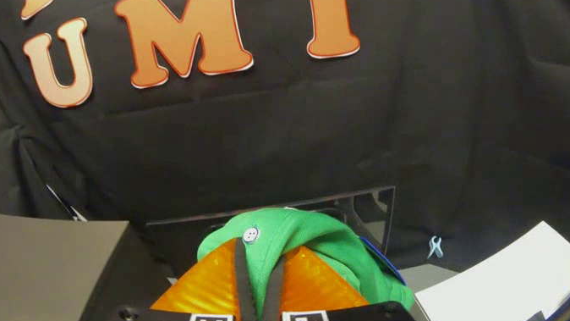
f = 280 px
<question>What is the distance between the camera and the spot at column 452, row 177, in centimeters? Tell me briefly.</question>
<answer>Looks like 94.3 cm.</answer>
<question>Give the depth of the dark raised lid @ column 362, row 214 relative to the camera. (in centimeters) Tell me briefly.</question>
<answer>Depth: 40.3 cm.</answer>
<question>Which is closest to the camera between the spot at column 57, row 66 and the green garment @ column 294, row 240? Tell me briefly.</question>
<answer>The green garment @ column 294, row 240 is closer to the camera.</answer>
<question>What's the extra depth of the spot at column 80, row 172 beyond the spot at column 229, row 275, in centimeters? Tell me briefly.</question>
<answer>82.6 cm behind.</answer>
